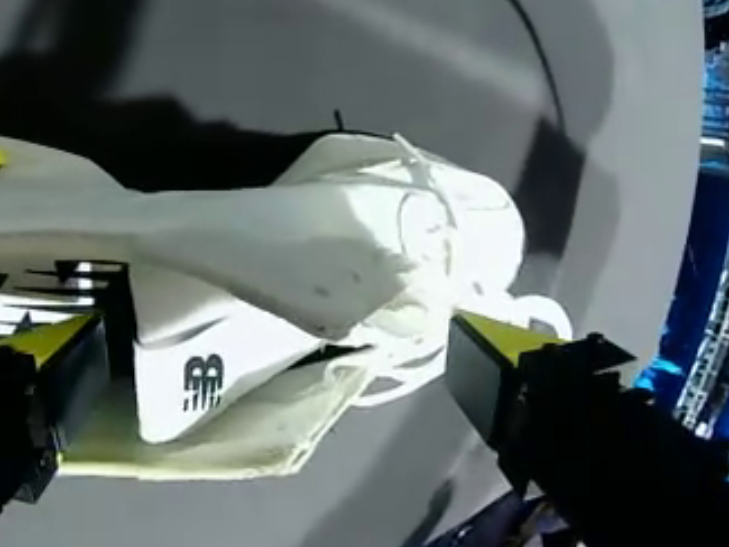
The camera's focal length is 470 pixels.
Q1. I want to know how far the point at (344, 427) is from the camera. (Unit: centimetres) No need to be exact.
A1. 29 centimetres

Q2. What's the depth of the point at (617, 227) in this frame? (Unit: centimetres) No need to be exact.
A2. 47 centimetres

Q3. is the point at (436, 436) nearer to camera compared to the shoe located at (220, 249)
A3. no

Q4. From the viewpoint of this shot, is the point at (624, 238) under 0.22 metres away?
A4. no

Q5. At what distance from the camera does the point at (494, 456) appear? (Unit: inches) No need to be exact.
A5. 18 inches

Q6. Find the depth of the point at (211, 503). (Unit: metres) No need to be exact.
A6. 0.25 metres

